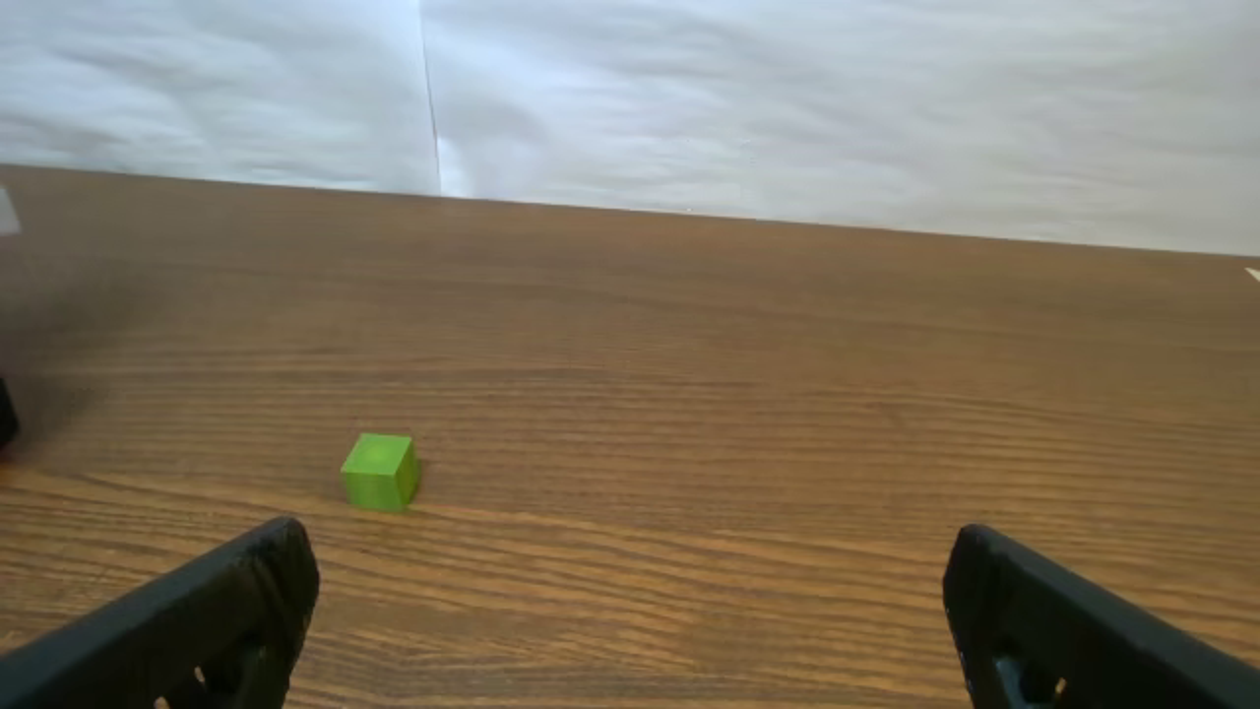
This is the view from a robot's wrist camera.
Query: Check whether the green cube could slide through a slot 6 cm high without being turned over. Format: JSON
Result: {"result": true}
